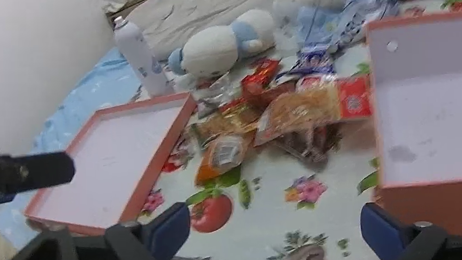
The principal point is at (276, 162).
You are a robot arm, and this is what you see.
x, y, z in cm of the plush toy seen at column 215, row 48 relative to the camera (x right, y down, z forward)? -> (-12.7, -17.4, 69.3)
